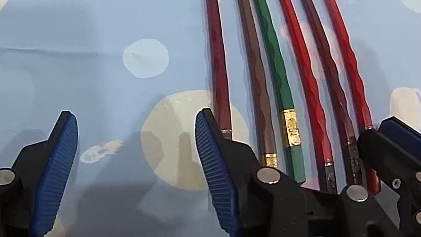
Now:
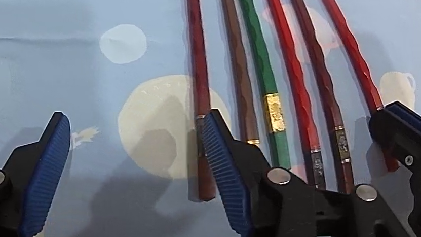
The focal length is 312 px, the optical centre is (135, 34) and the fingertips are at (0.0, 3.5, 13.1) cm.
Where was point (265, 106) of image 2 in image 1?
[282, 121]
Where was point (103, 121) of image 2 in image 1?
[125, 133]
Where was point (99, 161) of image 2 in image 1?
[120, 172]
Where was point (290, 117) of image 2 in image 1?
[306, 132]
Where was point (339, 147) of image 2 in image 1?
[351, 162]
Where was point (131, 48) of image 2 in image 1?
[154, 63]
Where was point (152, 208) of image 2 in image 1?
[168, 219]
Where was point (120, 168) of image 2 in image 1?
[140, 180]
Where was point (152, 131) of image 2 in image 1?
[173, 145]
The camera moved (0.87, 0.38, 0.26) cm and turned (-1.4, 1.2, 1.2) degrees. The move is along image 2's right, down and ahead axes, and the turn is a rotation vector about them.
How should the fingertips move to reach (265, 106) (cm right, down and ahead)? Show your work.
Match in image 1: (282, 121)
Lens distortion: too large to triangulate
Depth by eye ≈ 14.6 cm
Right of the camera ≈ 6.6 cm
Down from the camera ≈ 3.6 cm
From the fingertips = (right, down, depth) - fingertips = (6.6, 3.6, 14.6) - (0.0, 3.5, 13.1) = (6.6, 0.1, 1.5) cm
Would closing now pinch that exact spot? no
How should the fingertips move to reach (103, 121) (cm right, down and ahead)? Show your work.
Match in image 1: (125, 133)
Lens distortion: small
Without the rotation = (125, 133) rotated by (1.4, -1.2, -1.2) degrees = (121, 125)
Disparity in x = 121 - 103 = 18 px
Pixels from centre = 121 - 135 = -14 px
Depth = (focal length × move right - pixels from centre × move ahead) / disparity = (312 × 0.87 - (-14) × 0.26) / 18 = (271.44 - (-3.64)) / 18 = 275.08 / 18 = 15.3 cm
Right of the camera = (x - centre x) × depth / focal length = (103 - 135) × 15.3 / 312 = -1.6 cm
Down from the camera = (y - centre y) × depth / focal length = (121 - 34) × 15.3 / 312 = 4.3 cm
From the fingertips = (right, down, depth) - fingertips = (-1.6, 4.3, 15.3) - (0.0, 3.5, 13.1) = (-1.6, 0.8, 2.2) cm
Would closing now pinch that exact spot? no
